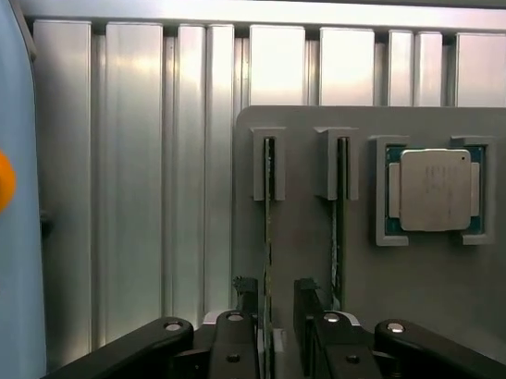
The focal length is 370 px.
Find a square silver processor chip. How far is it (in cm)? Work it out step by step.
Position in the image: (435, 176)
Edges: (435, 149), (435, 231)
Size in pixels = 231 - 149 = 82 px
True size ≈ 4.3 cm
Distance from the camera = focal length · true size / size in pixels = 370 · 4.3 / 82 = 19.4 cm
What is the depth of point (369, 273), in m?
0.202
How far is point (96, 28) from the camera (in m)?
0.204
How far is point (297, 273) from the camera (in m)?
0.201
